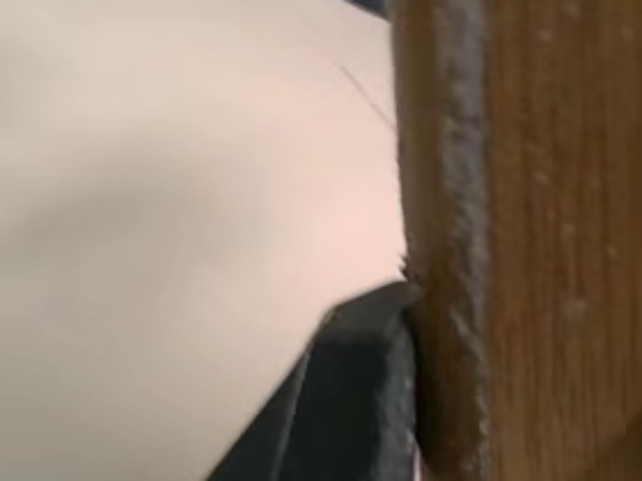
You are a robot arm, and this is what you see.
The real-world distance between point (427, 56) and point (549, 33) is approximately 1.0cm.
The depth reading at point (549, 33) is 6.9cm.
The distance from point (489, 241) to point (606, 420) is 2.0cm.
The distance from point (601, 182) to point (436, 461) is 3.2cm.
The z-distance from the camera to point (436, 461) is 8.5cm.
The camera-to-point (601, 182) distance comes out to 7.1cm.
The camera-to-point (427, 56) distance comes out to 7.1cm.
